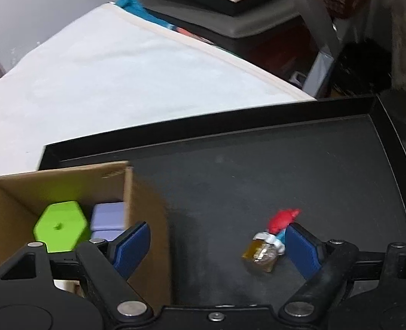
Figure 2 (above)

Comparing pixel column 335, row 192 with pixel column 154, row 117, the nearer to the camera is pixel column 335, row 192.
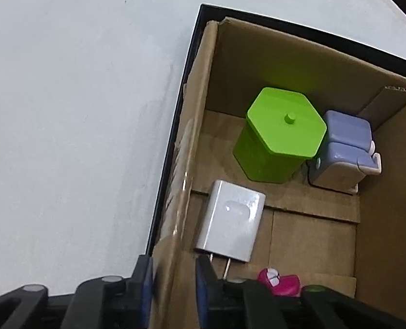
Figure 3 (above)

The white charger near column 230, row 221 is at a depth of 22 cm.
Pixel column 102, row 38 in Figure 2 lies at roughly 50 cm from the camera.
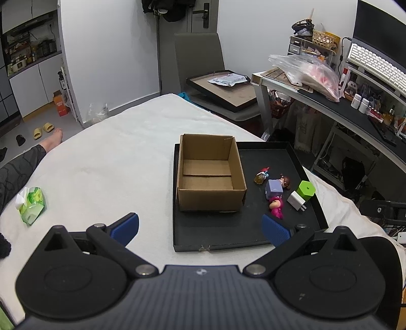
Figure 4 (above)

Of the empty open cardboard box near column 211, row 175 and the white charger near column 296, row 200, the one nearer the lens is the white charger.
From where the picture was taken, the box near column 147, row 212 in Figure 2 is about 20 cm away.
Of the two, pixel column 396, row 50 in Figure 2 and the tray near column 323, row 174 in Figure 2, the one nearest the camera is the tray near column 323, row 174 in Figure 2.
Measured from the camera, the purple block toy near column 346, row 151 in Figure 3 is 23 cm away.
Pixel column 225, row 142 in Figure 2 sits 30 cm from the camera.
